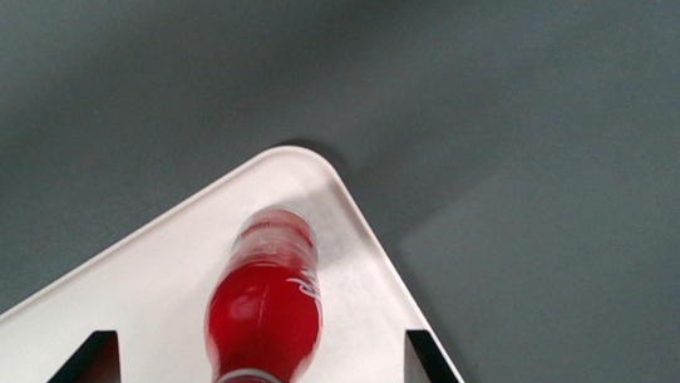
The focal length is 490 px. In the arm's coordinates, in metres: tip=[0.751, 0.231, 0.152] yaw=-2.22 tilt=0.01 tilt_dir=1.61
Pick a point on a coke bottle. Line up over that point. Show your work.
Coke bottle: at (261, 332)
Spot straight below the gripper: (263, 300)
Gap right in the picture ~ 0.000 m
Gap up in the picture ~ -0.008 m
Picture right, in the arm's axes = (cos(yaw), sin(yaw)) = (cos(-2.22), sin(-2.22)) = (-0.605, -0.797)
Picture up, in the arm's axes = (-sin(yaw), cos(yaw)) = (0.797, -0.605)
Move = gap right * picture right + gap up * picture up = 0.000 * (-0.605, -0.797) + (-0.008) * (0.797, -0.605) = (-0.006, 0.005) m
Target = tip + move = (0.751, 0.231) + (-0.006, 0.005) = (0.745, 0.236) m
Distance to move = sqrt((-0.006)**2 + 0.005**2) = 0.008 m
Lined up already (within 0.02 m)? 0.008 < 0.02, so yes
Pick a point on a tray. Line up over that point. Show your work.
Tray: at (158, 349)
Spot straight below the gripper: (263, 300)
Gap right in the picture ~ -0.081 m
Gap up in the picture ~ -0.087 m
Picture right, in the arm's axes = (cos(yaw), sin(yaw)) = (cos(-2.22), sin(-2.22)) = (-0.605, -0.797)
Picture up, in the arm's axes = (-sin(yaw), cos(yaw)) = (0.797, -0.605)
Move = gap right * picture right + gap up * picture up = -0.081 * (-0.605, -0.797) + (-0.087) * (0.797, -0.605) = (-0.020, 0.117) m
Target = tip + move = (0.751, 0.231) + (-0.020, 0.117) = (0.731, 0.348) m
Distance to move = sqrt((-0.020)**2 + 0.117**2) = 0.119 m
Lined up already (within 0.02 m)? 0.119 >= 0.02, so no
